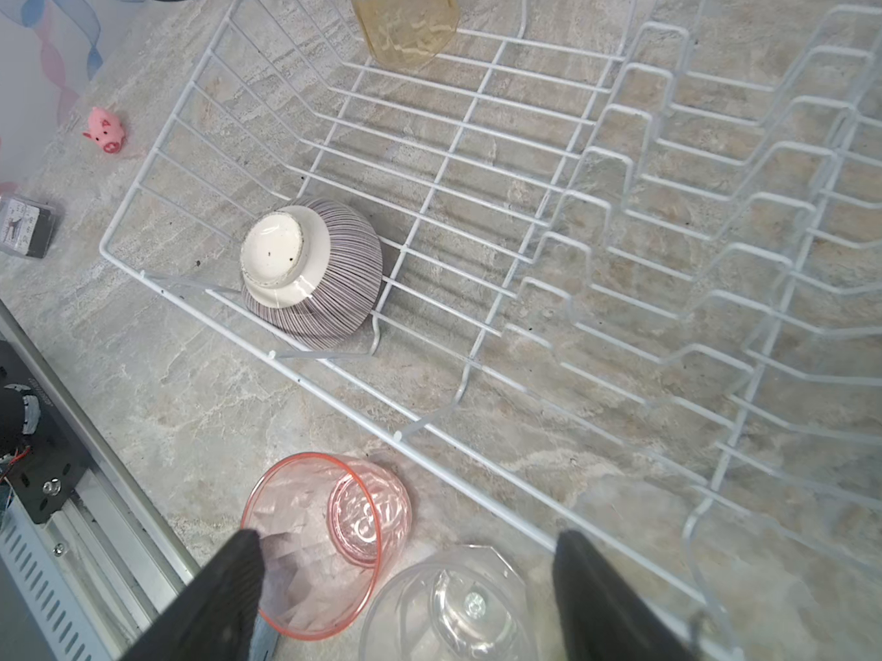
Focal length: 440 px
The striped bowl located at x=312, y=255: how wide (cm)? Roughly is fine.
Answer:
~10 centimetres.
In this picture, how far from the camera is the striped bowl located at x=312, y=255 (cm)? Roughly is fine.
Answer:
~29 centimetres.
